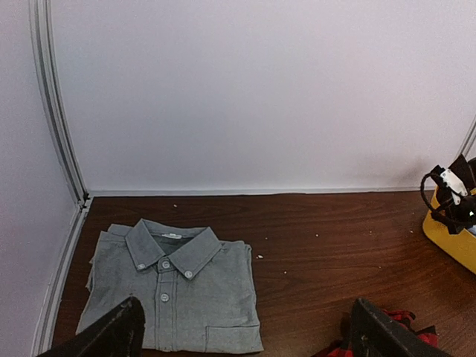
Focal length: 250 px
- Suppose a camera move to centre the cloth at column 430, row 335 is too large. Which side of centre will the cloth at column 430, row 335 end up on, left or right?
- left
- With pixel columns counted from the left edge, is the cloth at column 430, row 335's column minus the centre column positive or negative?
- positive
